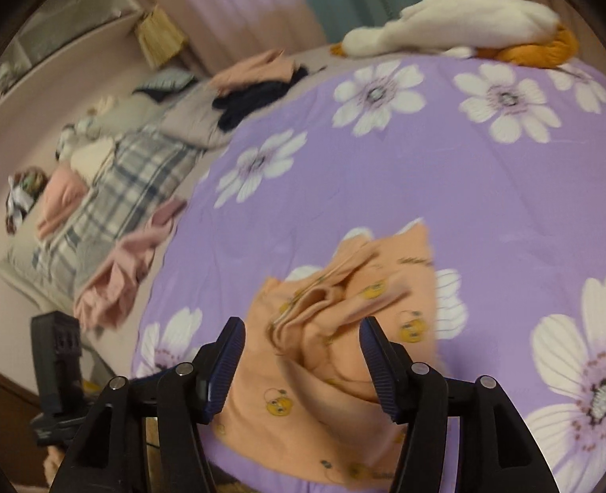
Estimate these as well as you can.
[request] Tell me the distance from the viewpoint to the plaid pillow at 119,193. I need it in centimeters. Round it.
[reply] 61 centimeters
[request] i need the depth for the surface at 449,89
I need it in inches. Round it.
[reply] 14 inches
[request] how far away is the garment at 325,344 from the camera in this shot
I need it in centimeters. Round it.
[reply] 20 centimeters
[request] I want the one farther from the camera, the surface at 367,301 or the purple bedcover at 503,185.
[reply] the purple bedcover at 503,185
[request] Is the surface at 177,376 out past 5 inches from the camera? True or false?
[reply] false
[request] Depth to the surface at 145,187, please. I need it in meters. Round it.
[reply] 0.67 meters
